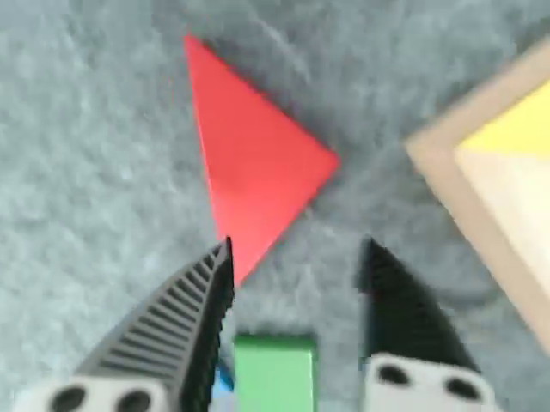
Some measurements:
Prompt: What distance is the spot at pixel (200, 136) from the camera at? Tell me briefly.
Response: The spot at pixel (200, 136) appears at a camera distance of 13.5 cm.

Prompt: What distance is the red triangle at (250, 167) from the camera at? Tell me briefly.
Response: The red triangle at (250, 167) appears at a camera distance of 13.9 cm.

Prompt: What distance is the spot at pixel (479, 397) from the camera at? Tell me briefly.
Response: The spot at pixel (479, 397) appears at a camera distance of 7.0 cm.

